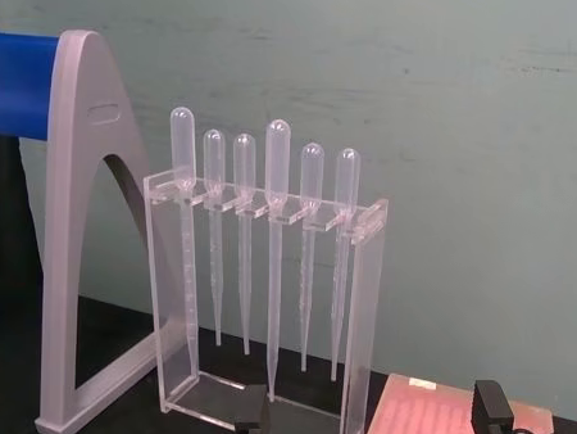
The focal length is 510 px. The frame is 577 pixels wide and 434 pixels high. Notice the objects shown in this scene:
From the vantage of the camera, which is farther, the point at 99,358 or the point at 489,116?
the point at 489,116

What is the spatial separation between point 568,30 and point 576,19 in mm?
12

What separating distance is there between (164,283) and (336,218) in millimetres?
145

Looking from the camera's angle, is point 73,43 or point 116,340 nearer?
point 73,43

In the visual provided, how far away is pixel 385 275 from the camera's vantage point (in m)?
0.733

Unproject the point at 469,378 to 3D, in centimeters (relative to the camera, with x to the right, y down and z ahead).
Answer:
(27.3, 24.2, 72.8)

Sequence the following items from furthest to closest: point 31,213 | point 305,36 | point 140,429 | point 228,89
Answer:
point 31,213
point 228,89
point 305,36
point 140,429

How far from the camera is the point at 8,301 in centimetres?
57.3

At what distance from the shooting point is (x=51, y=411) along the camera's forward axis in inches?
14.79

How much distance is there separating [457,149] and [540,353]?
1.025 ft

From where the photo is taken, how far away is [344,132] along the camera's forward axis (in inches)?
27.41

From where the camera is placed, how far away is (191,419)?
0.398 metres

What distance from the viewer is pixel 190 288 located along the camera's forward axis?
381 millimetres

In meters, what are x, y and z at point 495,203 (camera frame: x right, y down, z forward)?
(0.268, -0.018, 0.635)

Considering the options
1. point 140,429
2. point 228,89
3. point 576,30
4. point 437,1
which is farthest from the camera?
point 228,89

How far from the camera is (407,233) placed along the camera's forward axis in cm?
69.8

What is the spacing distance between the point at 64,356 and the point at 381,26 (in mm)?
507

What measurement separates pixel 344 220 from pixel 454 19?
0.409 metres

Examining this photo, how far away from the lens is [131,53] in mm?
794

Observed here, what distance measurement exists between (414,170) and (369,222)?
39.9cm

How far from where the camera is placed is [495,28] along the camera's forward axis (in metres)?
0.576

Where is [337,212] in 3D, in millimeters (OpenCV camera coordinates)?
(30, -3, 303)

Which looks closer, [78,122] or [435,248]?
[78,122]
